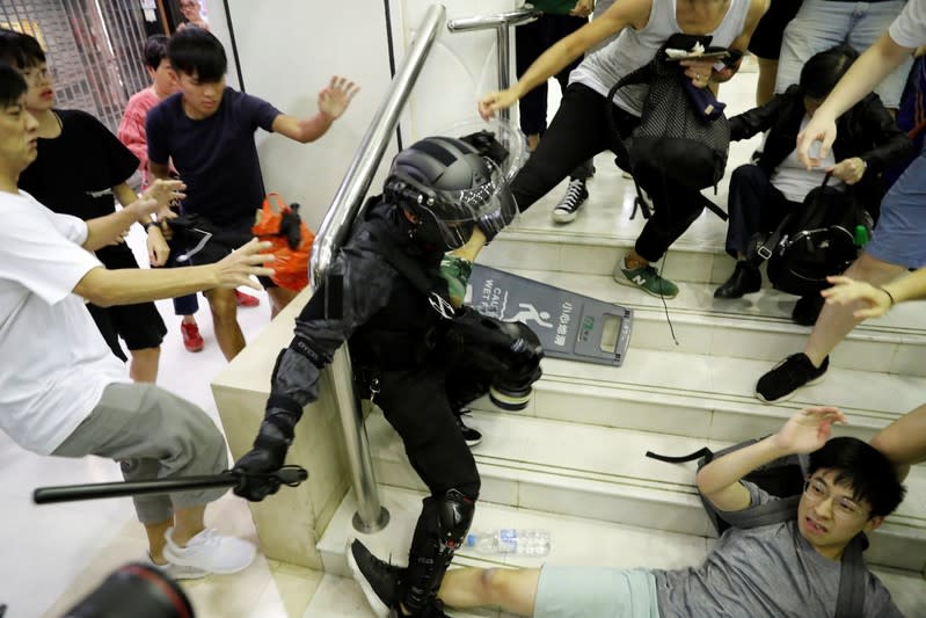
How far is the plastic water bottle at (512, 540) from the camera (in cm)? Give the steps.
Edges: (465, 539), (550, 544)
Actual size ≈ 29.1 cm
Size in pixels = sqrt((550 - 465)^2 + (544 - 539)^2) = 85 px
Focal length ≈ 610 px
Depth = focal length * actual size / size in pixels = 610 * 29.1 / 85 = 208.8 cm
